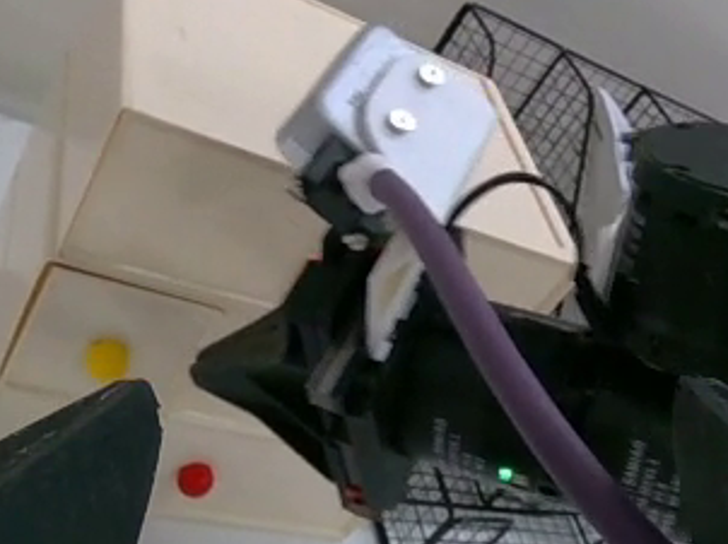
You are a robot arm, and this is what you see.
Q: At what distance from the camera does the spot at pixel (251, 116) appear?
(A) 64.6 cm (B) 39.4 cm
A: B
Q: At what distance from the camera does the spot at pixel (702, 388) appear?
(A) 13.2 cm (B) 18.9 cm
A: A
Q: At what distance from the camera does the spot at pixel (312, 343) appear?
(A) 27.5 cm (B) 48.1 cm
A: A
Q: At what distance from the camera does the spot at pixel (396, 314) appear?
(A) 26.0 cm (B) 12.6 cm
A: A
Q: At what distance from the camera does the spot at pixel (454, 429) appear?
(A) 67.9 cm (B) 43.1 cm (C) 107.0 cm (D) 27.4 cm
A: D
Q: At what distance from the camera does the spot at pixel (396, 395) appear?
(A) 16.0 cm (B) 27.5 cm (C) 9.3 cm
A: B
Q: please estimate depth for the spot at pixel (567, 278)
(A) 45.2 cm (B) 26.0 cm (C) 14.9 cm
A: A
